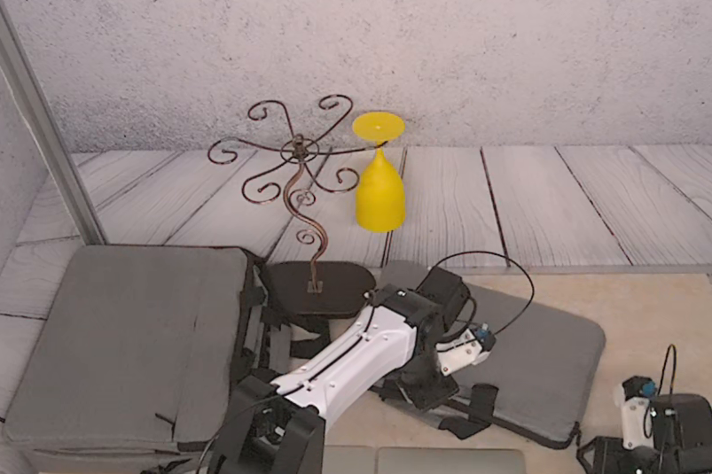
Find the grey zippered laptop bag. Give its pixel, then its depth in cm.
(139, 355), 101.4 cm
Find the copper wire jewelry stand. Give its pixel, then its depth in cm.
(313, 287), 118.8 cm
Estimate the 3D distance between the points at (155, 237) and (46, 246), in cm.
19.8
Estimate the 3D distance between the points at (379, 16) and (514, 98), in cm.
24.0
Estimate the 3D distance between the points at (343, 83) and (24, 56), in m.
0.453
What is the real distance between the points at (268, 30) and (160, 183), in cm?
33.7
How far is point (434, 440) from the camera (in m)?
1.005
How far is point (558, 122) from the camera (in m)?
1.050
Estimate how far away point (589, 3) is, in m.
0.913
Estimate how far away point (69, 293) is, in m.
1.093
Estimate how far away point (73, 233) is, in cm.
115.2
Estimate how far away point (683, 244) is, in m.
1.242
